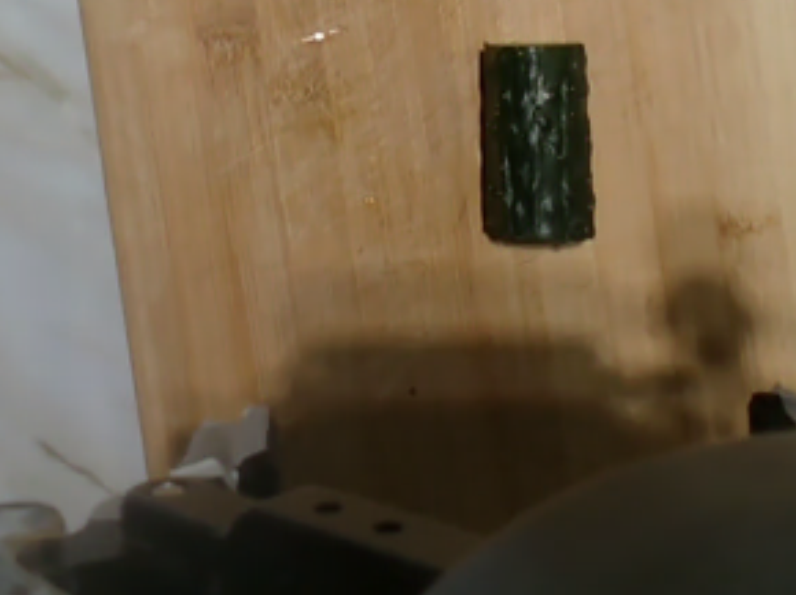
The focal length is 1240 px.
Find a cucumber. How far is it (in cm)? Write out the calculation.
Location: (533, 75)
Endpoints: (537, 45), (537, 242)
Size in pixels = 242 − 45 = 197 px
True size ≈ 6.0 cm
Distance from the camera = focal length × true size ÷ size in pixels = 1240 × 6.0 ÷ 197 = 37.8 cm
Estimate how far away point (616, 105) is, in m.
0.409
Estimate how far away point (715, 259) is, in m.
0.409
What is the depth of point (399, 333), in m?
0.412
